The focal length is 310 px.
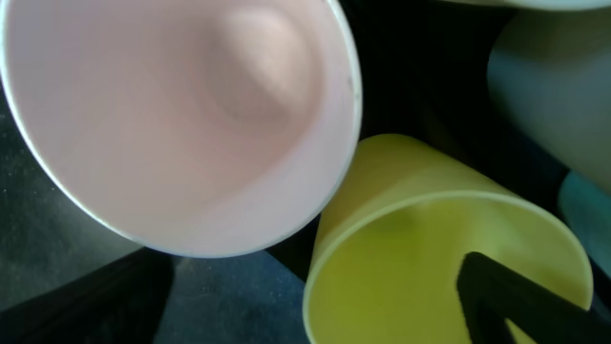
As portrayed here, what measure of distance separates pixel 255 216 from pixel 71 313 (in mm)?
46

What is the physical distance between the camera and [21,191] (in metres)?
0.169

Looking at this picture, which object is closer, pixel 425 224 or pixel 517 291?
pixel 517 291

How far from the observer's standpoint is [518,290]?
0.072 metres

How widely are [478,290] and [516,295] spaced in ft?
0.052

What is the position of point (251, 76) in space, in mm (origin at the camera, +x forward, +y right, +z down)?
(141, -22, -44)

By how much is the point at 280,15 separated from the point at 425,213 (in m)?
0.118

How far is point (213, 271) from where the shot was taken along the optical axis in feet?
0.607

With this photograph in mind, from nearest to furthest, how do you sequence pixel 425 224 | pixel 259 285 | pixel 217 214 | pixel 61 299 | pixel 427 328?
1. pixel 61 299
2. pixel 217 214
3. pixel 427 328
4. pixel 425 224
5. pixel 259 285

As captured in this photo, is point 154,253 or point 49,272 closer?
point 154,253

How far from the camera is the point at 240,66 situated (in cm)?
14.0

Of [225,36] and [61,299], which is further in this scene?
[225,36]

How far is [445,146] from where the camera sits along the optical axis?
0.527ft

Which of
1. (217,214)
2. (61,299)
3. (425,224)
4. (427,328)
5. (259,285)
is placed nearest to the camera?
(61,299)

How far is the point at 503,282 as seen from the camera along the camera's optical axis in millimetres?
77

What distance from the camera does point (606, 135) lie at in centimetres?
8.7

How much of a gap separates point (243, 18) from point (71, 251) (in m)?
0.167

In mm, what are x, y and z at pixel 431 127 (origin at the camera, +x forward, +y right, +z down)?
(157, 68, -23)

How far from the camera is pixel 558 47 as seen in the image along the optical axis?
0.103 meters

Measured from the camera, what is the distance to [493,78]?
0.143 metres

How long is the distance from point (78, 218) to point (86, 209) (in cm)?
13.0

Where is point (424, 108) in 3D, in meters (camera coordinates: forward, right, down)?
(0.154, 0.063, -0.032)

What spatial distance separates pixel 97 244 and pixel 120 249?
1.3cm
